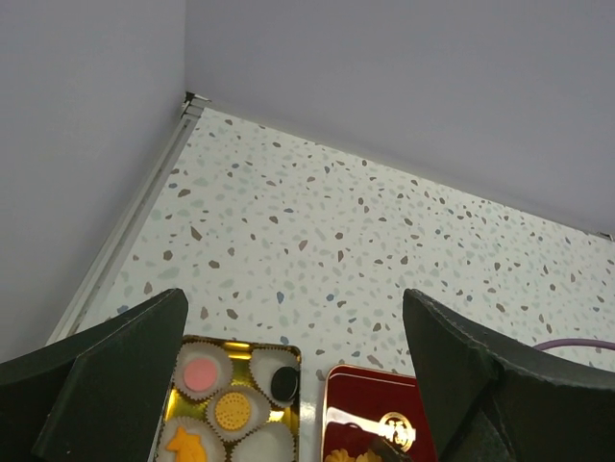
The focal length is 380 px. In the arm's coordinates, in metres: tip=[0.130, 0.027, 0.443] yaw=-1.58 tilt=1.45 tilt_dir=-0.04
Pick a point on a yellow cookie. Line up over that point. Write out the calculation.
Yellow cookie: at (233, 411)
Where the gripper would land: (219, 429)
Offset right in the image: about 0.016 m
Offset up in the image: about 0.022 m
Image right, in the arm's axes = (cos(yaw), sin(yaw)) = (cos(-1.58), sin(-1.58)) = (-0.009, -1.000)
Image up, in the arm's axes = (-sin(yaw), cos(yaw)) = (1.000, -0.009)
Move = offset right * image right + offset up * image up = 0.016 * (-0.009, -1.000) + 0.022 * (1.000, -0.009) = (0.022, -0.016) m
Target = tip + move = (0.130, 0.027) + (0.022, -0.016) = (0.152, 0.011) m
Length of the move = sqrt(0.022^2 + (-0.016)^2) = 0.027 m
Lined up before the move (within 0.02 m)? 0.027 >= 0.02, so no
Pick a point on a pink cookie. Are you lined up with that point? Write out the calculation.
Pink cookie: at (199, 372)
Where the gripper would land: (219, 429)
Offset right in the image: about -0.036 m
Offset up in the image: about 0.066 m
Image right, in the arm's axes = (cos(yaw), sin(yaw)) = (cos(-1.58), sin(-1.58)) = (-0.009, -1.000)
Image up, in the arm's axes = (-sin(yaw), cos(yaw)) = (1.000, -0.009)
Move = offset right * image right + offset up * image up = -0.036 * (-0.009, -1.000) + 0.066 * (1.000, -0.009) = (0.066, 0.035) m
Target = tip + move = (0.130, 0.027) + (0.066, 0.035) = (0.196, 0.062) m
Length of the move = sqrt(0.066^2 + 0.035^2) = 0.075 m
Lined up (within 0.02 m)? 0.075 >= 0.02, so no
